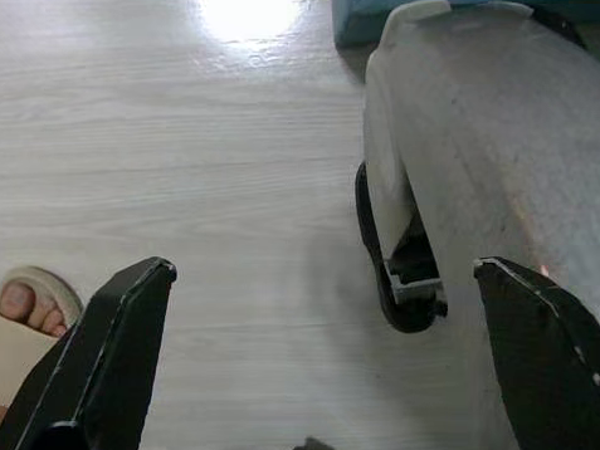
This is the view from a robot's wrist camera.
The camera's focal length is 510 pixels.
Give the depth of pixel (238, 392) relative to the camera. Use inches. 23.5 inches
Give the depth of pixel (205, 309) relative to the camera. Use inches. 22.7 inches
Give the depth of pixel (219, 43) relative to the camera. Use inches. 20.6 inches
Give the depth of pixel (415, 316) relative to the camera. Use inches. 21.3 inches
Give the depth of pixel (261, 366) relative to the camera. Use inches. 23.2 inches
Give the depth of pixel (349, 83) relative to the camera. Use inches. 20.6 inches
